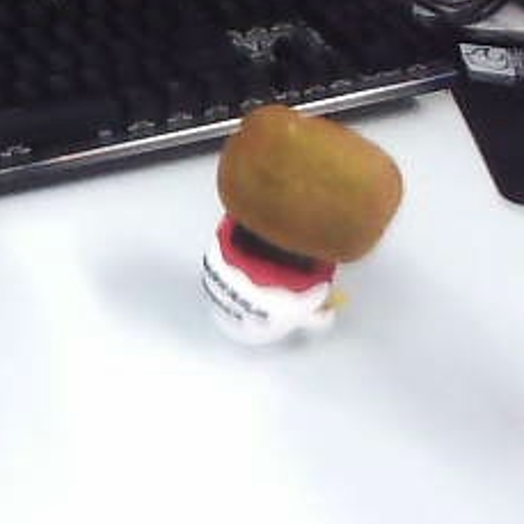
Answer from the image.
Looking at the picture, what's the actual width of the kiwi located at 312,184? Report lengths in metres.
approx. 0.07 m
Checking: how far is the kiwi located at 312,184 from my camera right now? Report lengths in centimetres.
approx. 39 cm
